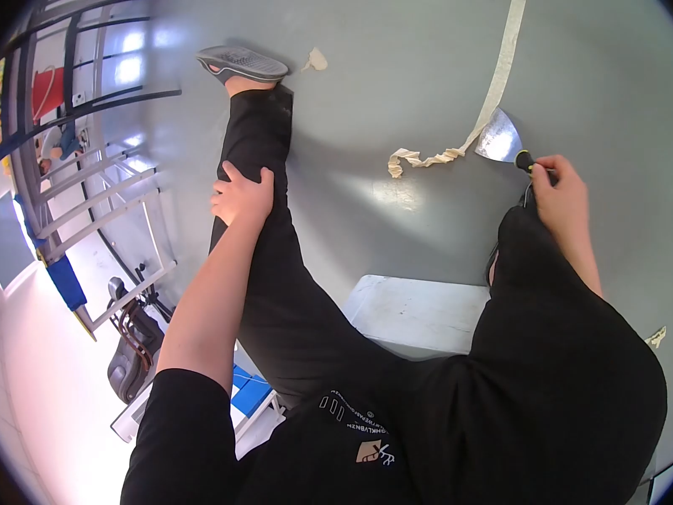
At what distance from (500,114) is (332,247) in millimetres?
497

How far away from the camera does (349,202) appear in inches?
22.70

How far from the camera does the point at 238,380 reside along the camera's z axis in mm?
1609

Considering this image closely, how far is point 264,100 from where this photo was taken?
1.554 ft

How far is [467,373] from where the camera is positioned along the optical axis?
357mm

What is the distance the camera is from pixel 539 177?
258mm

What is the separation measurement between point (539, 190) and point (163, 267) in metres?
1.613

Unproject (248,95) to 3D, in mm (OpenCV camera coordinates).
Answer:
(-197, -342, 467)

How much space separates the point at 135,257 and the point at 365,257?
101.76 inches

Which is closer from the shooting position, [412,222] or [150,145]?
[412,222]

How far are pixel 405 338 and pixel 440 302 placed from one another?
0.121 meters

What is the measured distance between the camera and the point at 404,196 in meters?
0.510

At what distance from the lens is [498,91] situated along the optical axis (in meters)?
0.306

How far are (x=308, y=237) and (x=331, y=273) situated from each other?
4.67 inches

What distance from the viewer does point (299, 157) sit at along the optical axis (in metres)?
0.576

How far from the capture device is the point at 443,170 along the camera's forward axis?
442 millimetres

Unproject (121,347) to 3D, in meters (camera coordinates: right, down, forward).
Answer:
(-1.918, 0.840, 1.579)

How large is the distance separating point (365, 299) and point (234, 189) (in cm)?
36.1

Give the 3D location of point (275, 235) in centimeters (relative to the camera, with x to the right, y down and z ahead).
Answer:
(-11.5, -3.1, 47.6)
